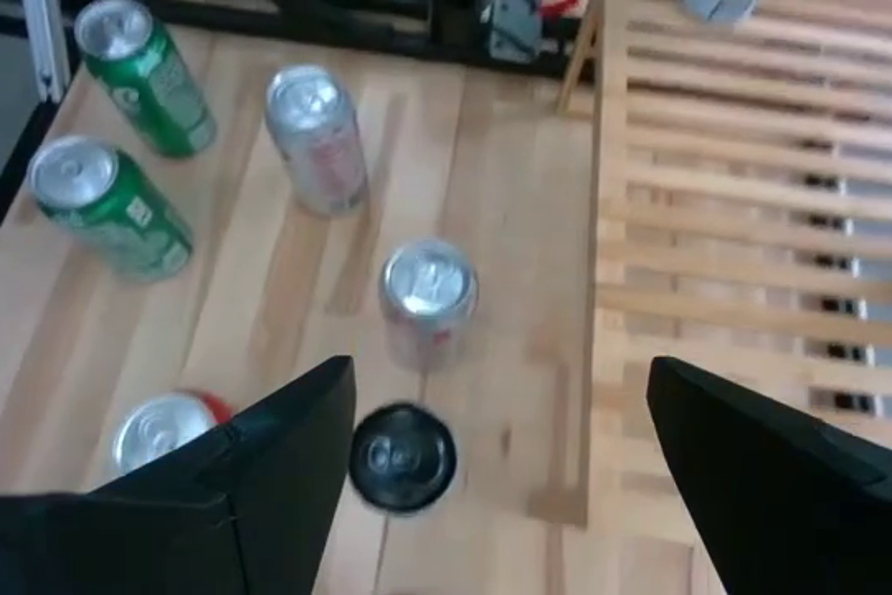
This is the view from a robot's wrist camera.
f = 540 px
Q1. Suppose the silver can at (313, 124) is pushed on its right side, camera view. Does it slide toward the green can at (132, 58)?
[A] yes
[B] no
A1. A

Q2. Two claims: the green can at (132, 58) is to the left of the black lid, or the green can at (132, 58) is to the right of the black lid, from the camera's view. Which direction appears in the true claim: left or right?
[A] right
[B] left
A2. B

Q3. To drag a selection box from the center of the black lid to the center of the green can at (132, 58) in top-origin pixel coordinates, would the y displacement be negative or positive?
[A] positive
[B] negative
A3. B

